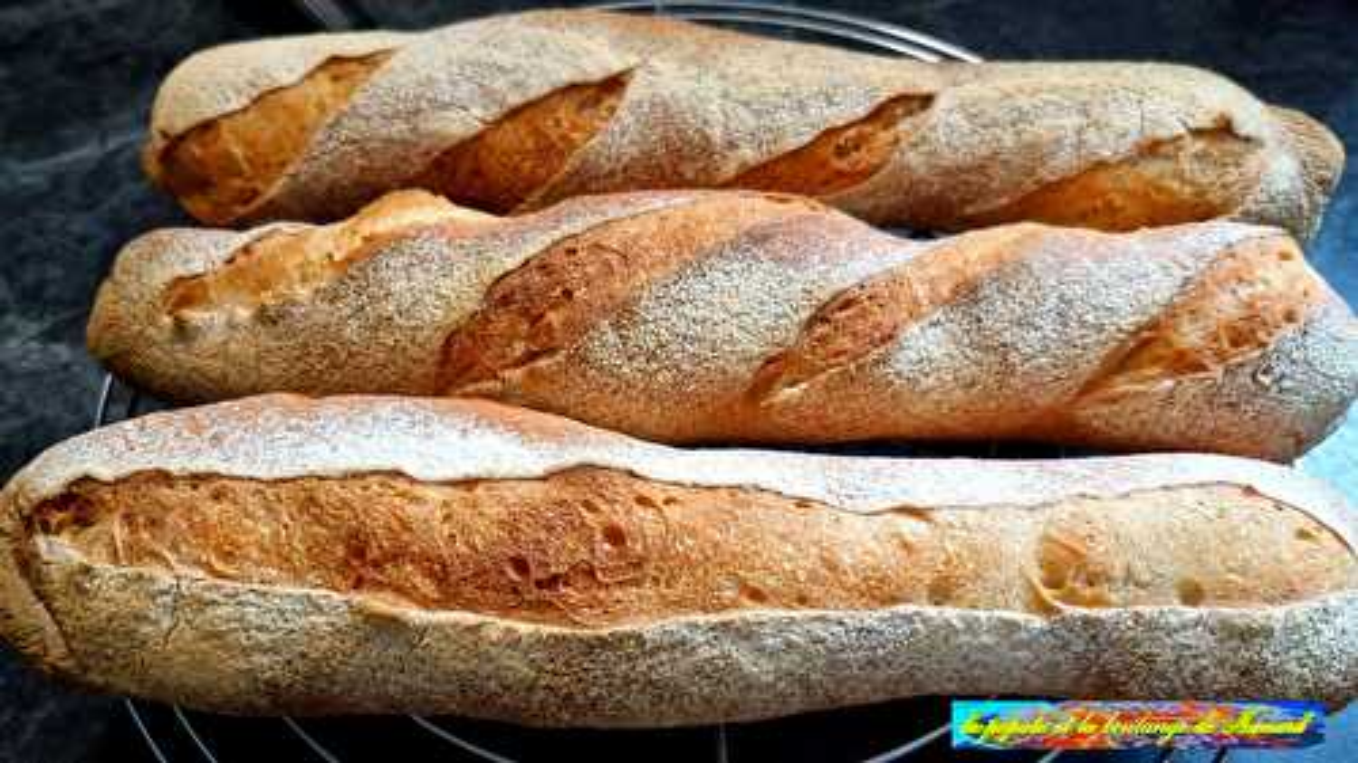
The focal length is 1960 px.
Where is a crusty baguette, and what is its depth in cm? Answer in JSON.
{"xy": [718, 126], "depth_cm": 61.9}
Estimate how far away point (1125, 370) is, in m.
0.574
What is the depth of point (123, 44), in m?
0.762
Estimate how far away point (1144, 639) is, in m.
0.521
